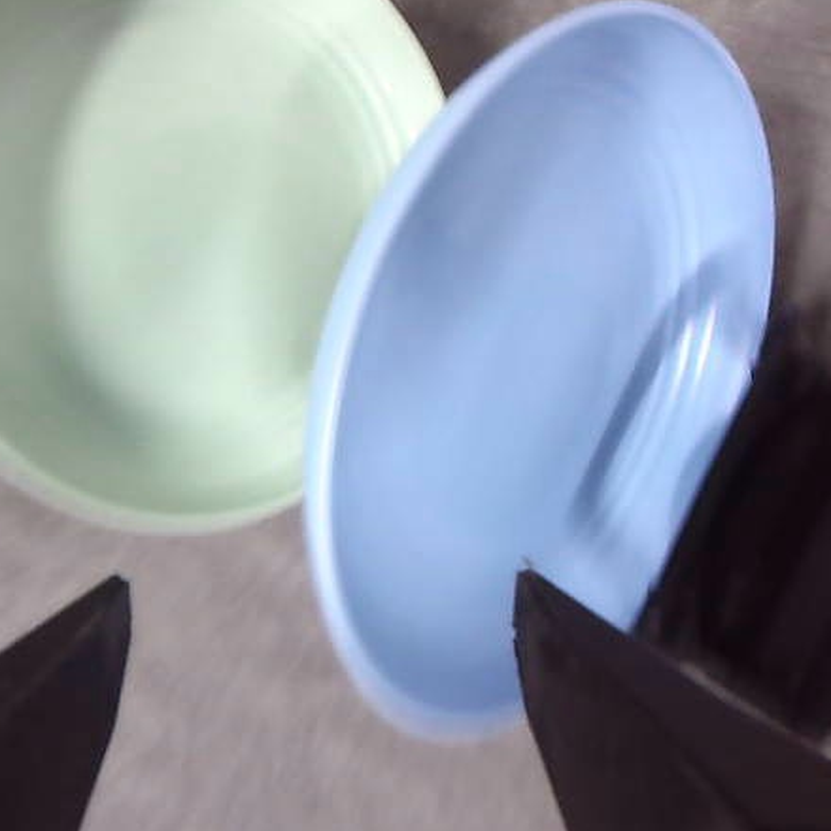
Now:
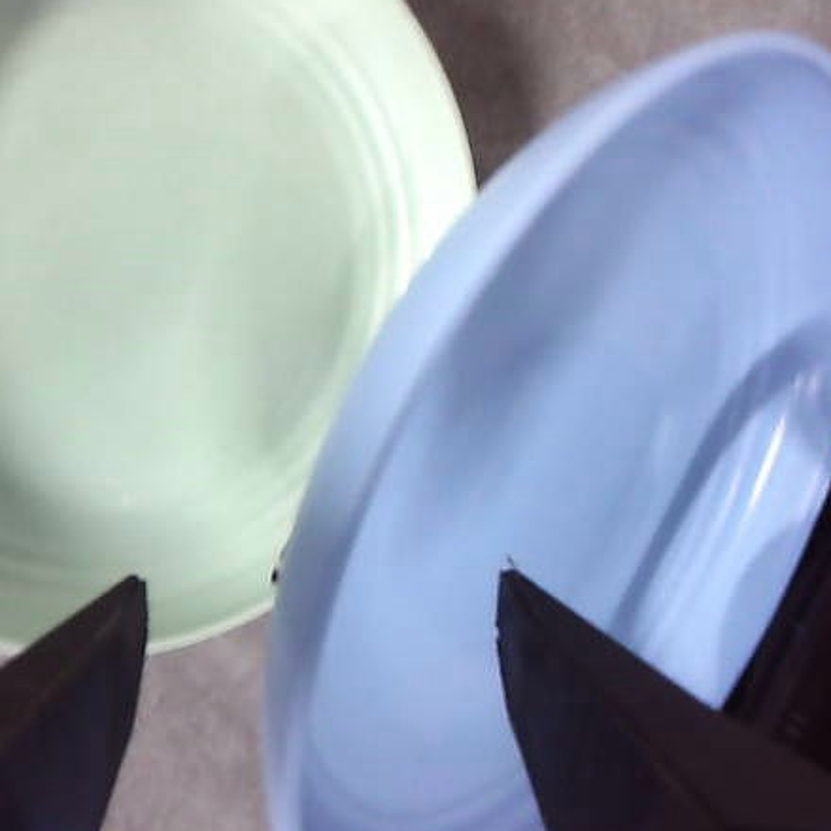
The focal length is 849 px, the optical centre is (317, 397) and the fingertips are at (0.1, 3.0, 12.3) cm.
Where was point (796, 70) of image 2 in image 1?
[666, 29]
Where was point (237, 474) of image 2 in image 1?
[277, 390]
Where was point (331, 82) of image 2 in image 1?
[343, 78]
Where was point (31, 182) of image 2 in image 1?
[112, 160]
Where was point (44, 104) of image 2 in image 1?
[122, 99]
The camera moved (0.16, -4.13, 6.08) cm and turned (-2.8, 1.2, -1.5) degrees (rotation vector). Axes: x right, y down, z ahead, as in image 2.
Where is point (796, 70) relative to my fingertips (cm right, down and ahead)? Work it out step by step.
Same point in image 1: (666, 29)
Lens distortion: small
Corrected for the turn = (666, 29) rotated by (2.8, -1.2, 1.5) degrees = (663, -9)
Shift in x = 663 - 796 = -133 px
Pixels from centre = 663 - 317 = 346 px
Depth = (focal length * move right - pixels from centre * move ahead) / shift = (849 * 0.16 - 346 * 6.08) / (-133) = (135.84 - 2103.68) / (-133) = -1967.84 / (-133) = 14.8 cm
Right of the camera = (x - centre x) * depth / focal length = (796 - 317) * 14.8 / 849 = 8.4 cm
Down from the camera = (y - centre y) * depth / focal length = (70 - 397) * 14.8 / 849 = -5.7 cm
From the fingertips = (right, down, depth) - fingertips = (8.4, -5.7, 14.8) - (0.1, 3.0, 12.3) = (8.3, -8.7, 2.5) cm
Between the fingers? no
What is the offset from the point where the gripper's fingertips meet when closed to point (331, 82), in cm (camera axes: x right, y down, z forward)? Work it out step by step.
Same point in image 1: (343, 78)
Lens distortion: small
Corrected for the turn = (343, 78) rotated by (2.8, -1.2, 1.5) degrees = (335, 30)
Shift in y = 30 - 82 = -52 px
Pixels from centre = 30 - 397 = -367 px
Depth = (focal length * move down - pixels from centre * move ahead) / shift = (849 * (-4.13) - (-367) * 6.08) / (-52) = (-3506.37 - (-2231.36)) / (-52) = -1275.01 / (-52) = 24.5 cm
Right of the camera = (x - centre x) * depth / focal length = (331 - 317) * 24.5 / 849 = 0.4 cm
Down from the camera = (y - centre y) * depth / focal length = (82 - 397) * 24.5 / 849 = -9.1 cm
From the fingertips = (right, down, depth) - fingertips = (0.4, -9.1, 24.5) - (0.1, 3.0, 12.3) = (0.3, -12.1, 12.2) cm
Between the fingers? no
